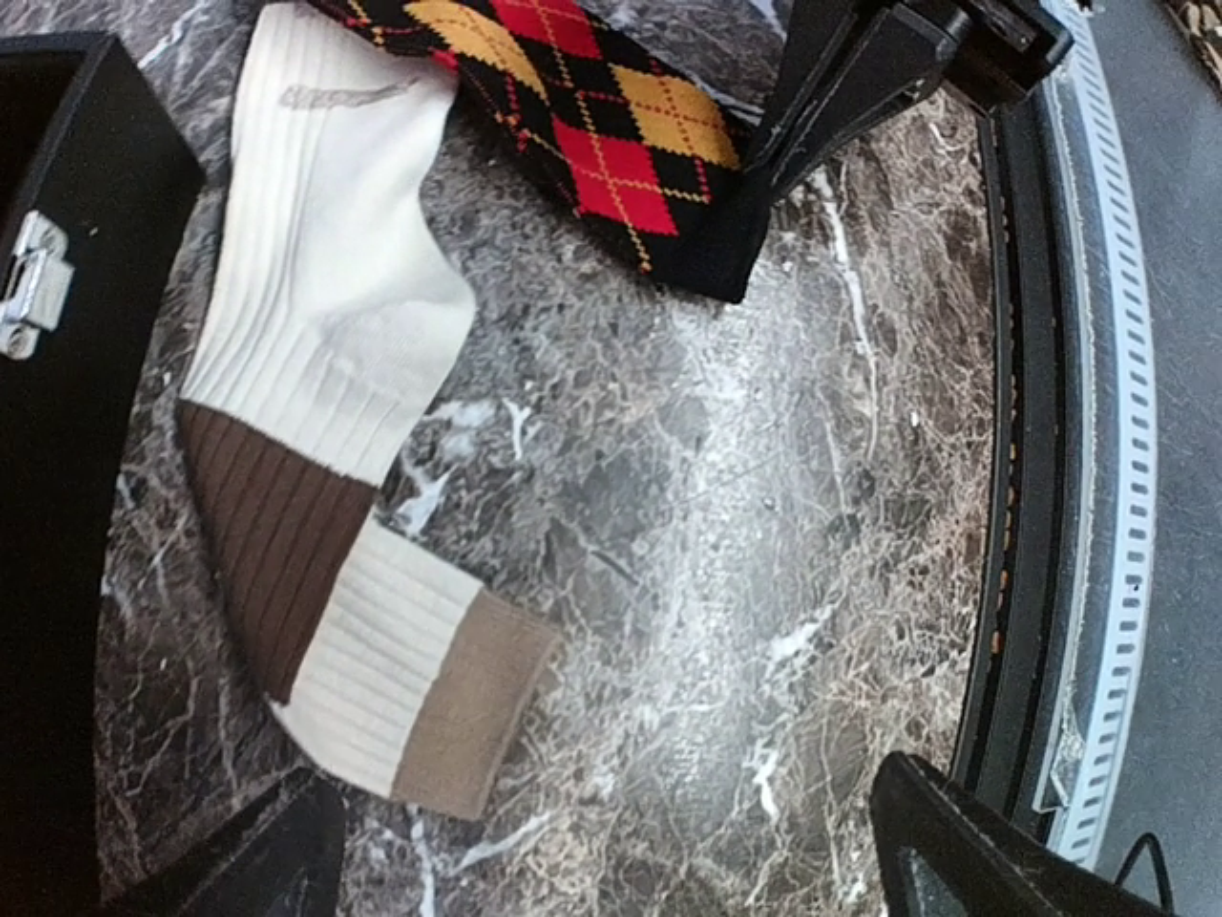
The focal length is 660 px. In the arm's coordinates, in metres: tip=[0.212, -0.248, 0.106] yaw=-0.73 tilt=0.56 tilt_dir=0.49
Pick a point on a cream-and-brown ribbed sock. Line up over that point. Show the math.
Cream-and-brown ribbed sock: pixel (327, 287)
Going straight down, the gripper lands at: (541, 681)
Gap right in the image ≈ -0.060 m
Gap up in the image ≈ 0.111 m
Image right, in the arm's axes = (cos(yaw), sin(yaw)) = (cos(-0.73), sin(-0.73)) = (0.745, -0.667)
Image up, in the arm's axes = (-sin(yaw), cos(yaw)) = (0.667, 0.745)
Move = gap right · image right + gap up · image up = -0.060 · (0.745, -0.667) + 0.111 · (0.667, 0.745) = (0.029, 0.123) m
Target = tip + move = (0.212, -0.248) + (0.029, 0.123) = (0.241, -0.125) m
Distance to move = √(0.029² + 0.123²) = 0.126 m
Lined up already (within 0.02 m)? 0.126 ≥ 0.02, so no
